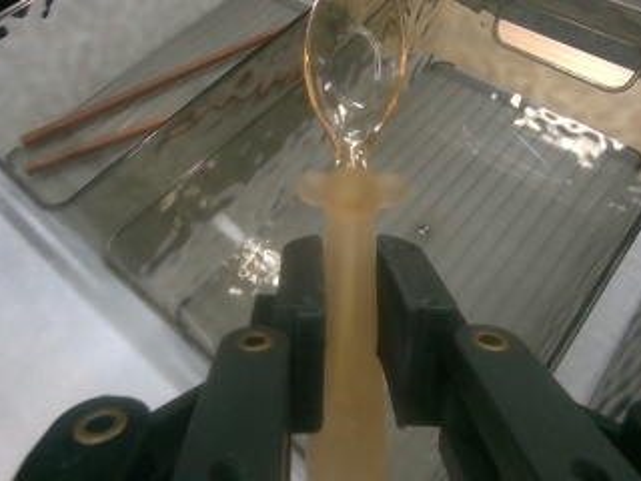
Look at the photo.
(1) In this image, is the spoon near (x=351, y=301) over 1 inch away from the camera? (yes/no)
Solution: Yes
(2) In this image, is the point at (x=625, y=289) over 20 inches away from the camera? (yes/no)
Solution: No
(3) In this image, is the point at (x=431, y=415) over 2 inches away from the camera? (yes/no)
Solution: Yes
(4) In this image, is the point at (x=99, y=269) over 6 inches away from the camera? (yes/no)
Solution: Yes
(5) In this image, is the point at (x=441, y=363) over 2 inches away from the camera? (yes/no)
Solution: Yes
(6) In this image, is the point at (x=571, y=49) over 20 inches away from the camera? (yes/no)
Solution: No
